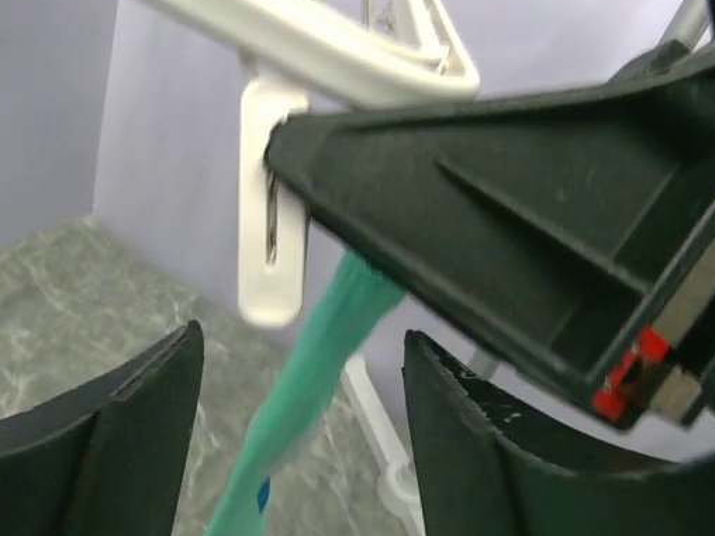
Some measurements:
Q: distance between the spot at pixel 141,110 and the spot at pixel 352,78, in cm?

66.8cm

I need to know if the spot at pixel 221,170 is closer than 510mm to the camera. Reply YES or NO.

NO

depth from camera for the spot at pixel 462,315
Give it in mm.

112mm

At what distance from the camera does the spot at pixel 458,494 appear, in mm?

91mm

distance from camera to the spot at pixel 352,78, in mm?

113mm

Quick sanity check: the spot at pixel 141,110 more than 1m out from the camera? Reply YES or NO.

NO

